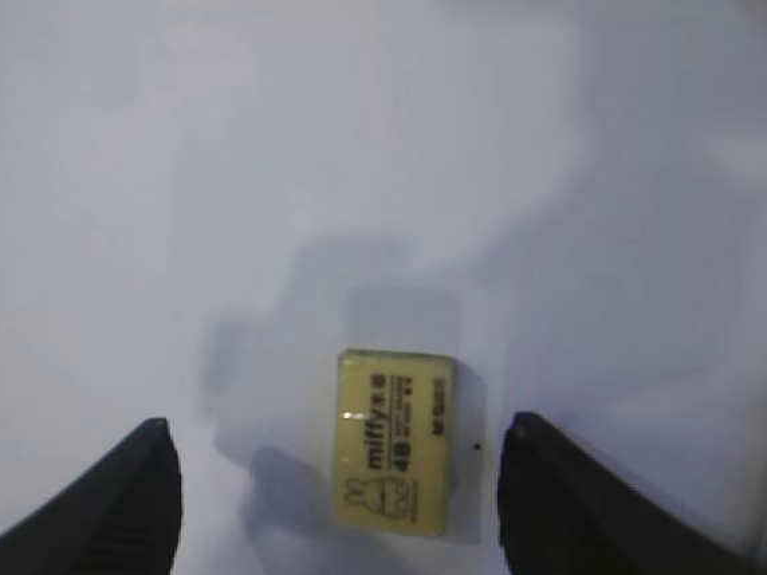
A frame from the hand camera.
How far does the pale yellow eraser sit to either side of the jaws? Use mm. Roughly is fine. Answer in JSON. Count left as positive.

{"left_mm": -11}

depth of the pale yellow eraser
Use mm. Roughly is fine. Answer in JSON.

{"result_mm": 119}

